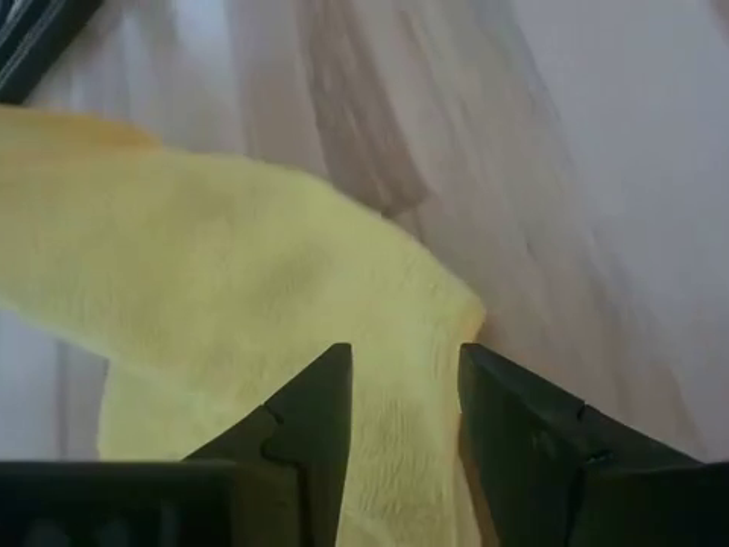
depth from camera for the surface at column 228, row 119 Answer: approximately 9.9 in
Need the closer of the surface at column 362, row 313 and the surface at column 667, row 228 to the camera. Answer: the surface at column 667, row 228
Estimate depth: the surface at column 518, row 459. Answer: approximately 3.0 in
In the actual world, the surface at column 562, row 56 is how far from the surface at column 362, row 313? Answer: approximately 4.0 in
Next, the distance between the surface at column 518, row 459 and the surface at column 427, row 359. Answer: approximately 2.7 in
distance from the surface at column 667, row 228 to the surface at column 228, row 119? Answer: approximately 8.0 in
Under 3.9 in from the camera, the surface at column 579, row 26? Answer: no
How far from the camera would you say the surface at column 427, row 359 is? Answer: approximately 5.7 in
